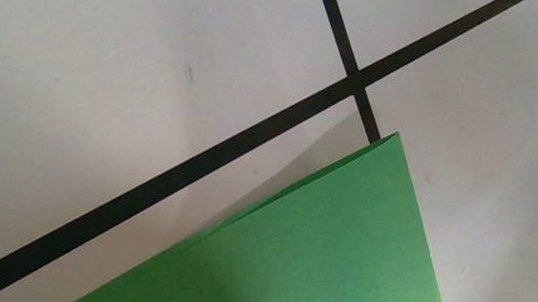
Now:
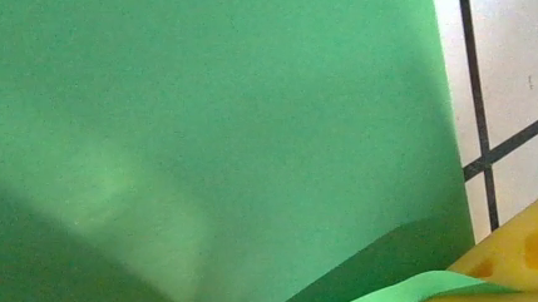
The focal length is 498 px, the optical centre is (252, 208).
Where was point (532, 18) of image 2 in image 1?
[496, 283]
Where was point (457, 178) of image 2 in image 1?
out of view
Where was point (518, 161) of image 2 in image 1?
out of view
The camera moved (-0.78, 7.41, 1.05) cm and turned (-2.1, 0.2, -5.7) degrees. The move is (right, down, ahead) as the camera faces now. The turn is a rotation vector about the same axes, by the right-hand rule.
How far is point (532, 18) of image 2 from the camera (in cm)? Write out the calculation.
In image 1: (496, 283)
Lens distortion: small
With the camera's turn undone = (496, 283) rotated by (2.1, -0.2, 5.7) degrees = (485, 288)
Parallax in y = 288 − 18 = 270 px
Pixels from centre = 288 − 208 = 80 px
Depth = (focal length × move down − pixels from centre × move ahead) / parallax = (498 × 7.41 − 80 × 1.05) / 270 = (3690.18 − 84) / 270 = 3606.18 / 270 = 13.4 cm
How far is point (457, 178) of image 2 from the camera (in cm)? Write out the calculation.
In image 1: out of view, so can't triangulate
Depth ≈ 12.2 cm
